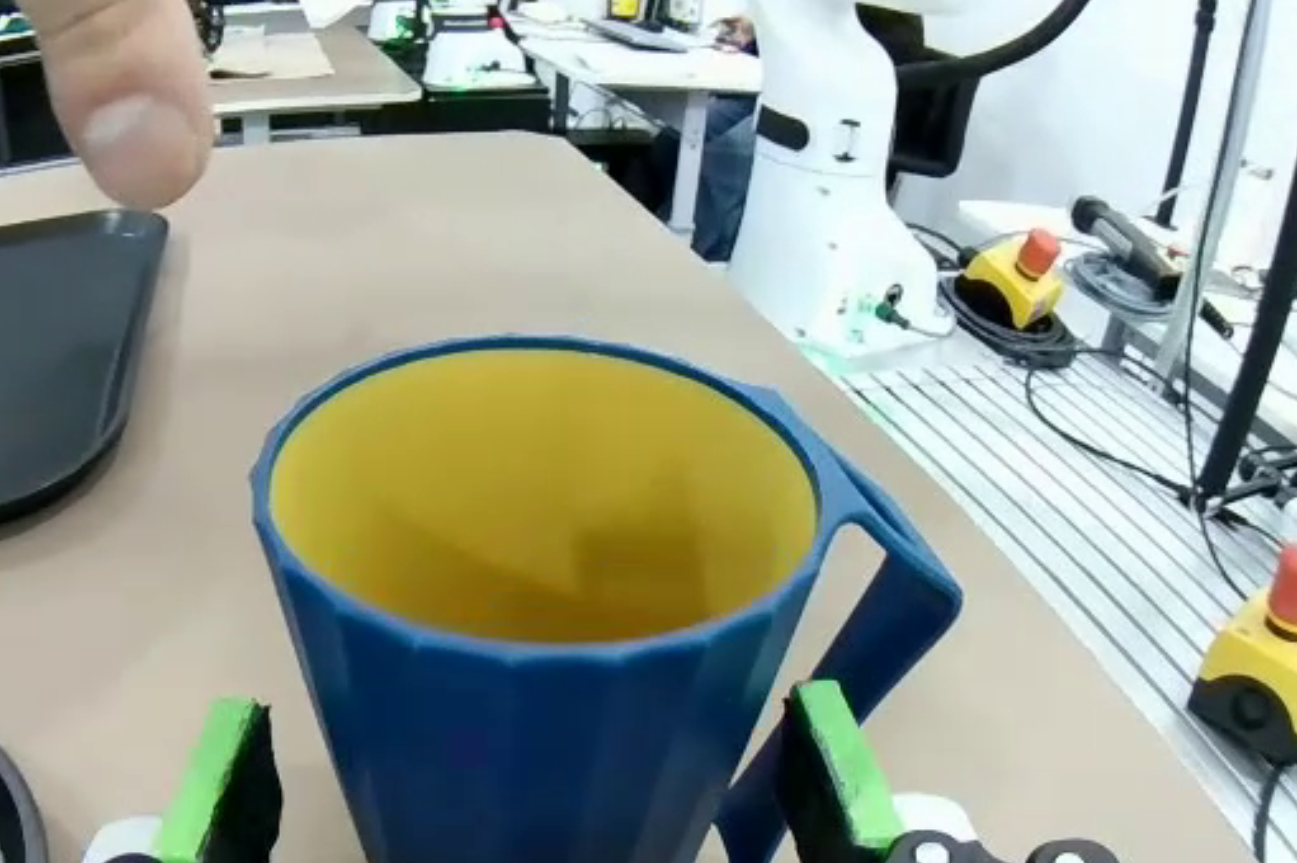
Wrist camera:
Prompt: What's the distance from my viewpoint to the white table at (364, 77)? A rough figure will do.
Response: 1669 mm.

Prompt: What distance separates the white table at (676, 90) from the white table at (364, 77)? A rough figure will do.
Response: 650 mm.

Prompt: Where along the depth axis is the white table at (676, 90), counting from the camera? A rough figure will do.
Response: 1813 mm.

